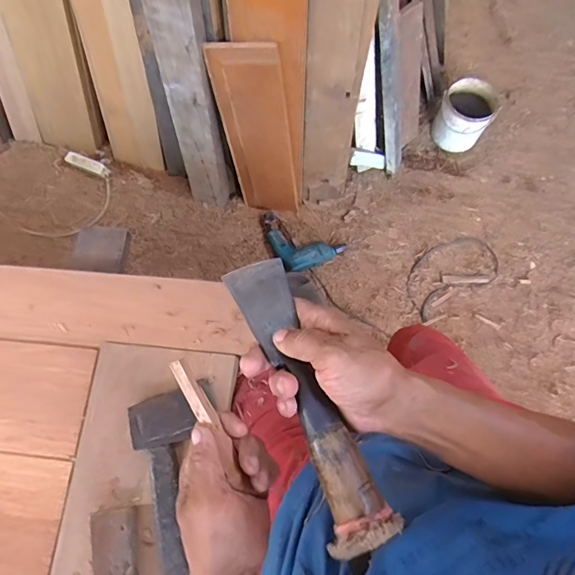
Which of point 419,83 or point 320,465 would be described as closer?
point 320,465

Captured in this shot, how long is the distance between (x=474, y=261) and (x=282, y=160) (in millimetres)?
723

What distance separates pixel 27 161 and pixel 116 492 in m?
1.426

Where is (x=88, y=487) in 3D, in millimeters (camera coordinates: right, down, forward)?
(-268, 268, 597)

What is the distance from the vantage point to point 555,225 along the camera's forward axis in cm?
157.9

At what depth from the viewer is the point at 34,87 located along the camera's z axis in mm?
1450

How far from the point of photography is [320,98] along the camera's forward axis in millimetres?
1164

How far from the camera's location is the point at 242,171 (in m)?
1.381

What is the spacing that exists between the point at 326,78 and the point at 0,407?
987 millimetres

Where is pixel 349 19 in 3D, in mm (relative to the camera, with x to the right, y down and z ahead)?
(136, -593, 978)

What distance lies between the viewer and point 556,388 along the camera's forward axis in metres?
1.341

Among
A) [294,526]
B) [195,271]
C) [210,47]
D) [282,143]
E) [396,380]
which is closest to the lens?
[396,380]

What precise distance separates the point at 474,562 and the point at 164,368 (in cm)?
44.8

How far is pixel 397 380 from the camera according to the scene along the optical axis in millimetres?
332

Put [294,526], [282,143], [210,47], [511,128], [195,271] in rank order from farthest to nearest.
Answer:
1. [511,128]
2. [195,271]
3. [282,143]
4. [210,47]
5. [294,526]

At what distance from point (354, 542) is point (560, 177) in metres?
1.732

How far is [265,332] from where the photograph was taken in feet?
1.257

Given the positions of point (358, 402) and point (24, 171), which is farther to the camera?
point (24, 171)

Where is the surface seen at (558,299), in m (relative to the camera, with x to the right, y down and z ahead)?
(0.892, 0.040, 1.471)

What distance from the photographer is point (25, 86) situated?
57.17 inches

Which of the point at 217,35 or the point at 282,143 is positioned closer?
the point at 217,35

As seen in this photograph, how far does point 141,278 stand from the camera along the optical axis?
2.248 feet

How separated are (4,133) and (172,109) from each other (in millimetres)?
820
